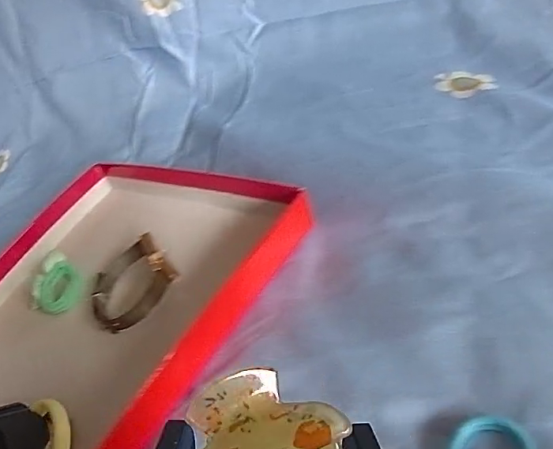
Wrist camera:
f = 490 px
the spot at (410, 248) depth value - 24.2 cm
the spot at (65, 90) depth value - 55.0 cm
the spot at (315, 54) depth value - 43.3 cm
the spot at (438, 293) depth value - 21.4 cm
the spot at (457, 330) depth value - 19.6 cm
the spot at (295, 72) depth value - 43.5 cm
